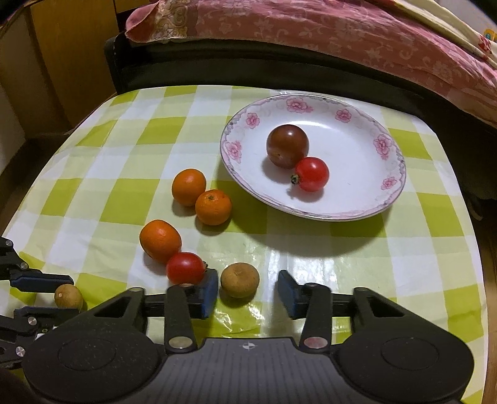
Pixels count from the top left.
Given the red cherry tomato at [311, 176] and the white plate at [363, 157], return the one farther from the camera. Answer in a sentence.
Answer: Seen from the camera, of the red cherry tomato at [311, 176] and the white plate at [363, 157] the further one is the white plate.
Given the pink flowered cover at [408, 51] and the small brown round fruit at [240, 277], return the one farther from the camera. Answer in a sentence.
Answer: Seen from the camera, of the pink flowered cover at [408, 51] and the small brown round fruit at [240, 277] the further one is the pink flowered cover.
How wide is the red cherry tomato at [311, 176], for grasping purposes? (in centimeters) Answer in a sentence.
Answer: The estimated width of the red cherry tomato at [311, 176] is 3.0 centimeters.
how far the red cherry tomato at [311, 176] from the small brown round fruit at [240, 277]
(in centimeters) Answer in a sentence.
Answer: The estimated distance from the small brown round fruit at [240, 277] to the red cherry tomato at [311, 176] is 10.0 centimeters.
